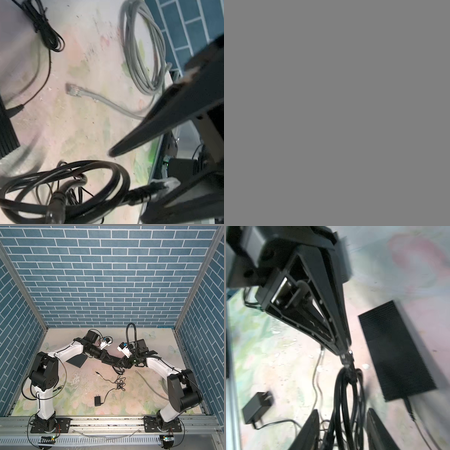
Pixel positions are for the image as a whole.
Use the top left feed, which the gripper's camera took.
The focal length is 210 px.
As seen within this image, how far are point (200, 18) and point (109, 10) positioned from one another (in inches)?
12.00

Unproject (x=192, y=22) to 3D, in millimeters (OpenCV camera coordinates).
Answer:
(189, -209, 608)

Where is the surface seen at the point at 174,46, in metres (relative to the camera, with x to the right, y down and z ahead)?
(0.162, -0.170, 0.660)

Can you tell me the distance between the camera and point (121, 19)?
0.420 m

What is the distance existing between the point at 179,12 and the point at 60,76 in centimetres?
45.0

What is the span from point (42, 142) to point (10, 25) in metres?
0.124

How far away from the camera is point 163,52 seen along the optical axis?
1.839 ft

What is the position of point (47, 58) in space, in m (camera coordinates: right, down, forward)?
(-0.079, -0.061, 0.243)

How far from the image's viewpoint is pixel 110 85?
14.36 inches

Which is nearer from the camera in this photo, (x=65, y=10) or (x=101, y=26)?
(x=65, y=10)

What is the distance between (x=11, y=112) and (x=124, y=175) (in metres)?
0.111

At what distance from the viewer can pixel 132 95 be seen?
43.2cm

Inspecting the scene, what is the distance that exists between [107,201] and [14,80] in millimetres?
148

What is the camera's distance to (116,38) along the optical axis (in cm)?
40.0

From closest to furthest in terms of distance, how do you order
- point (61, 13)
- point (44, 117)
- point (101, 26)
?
point (44, 117) < point (61, 13) < point (101, 26)

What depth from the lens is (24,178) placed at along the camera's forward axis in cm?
18.2

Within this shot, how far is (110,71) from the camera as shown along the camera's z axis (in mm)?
369

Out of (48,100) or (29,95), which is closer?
(29,95)

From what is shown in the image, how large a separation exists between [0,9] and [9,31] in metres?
0.021

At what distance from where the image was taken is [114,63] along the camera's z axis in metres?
0.384

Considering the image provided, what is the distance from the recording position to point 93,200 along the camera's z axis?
0.113m

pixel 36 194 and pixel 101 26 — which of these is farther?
pixel 101 26

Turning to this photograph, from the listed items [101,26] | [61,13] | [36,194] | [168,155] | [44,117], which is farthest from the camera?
[168,155]
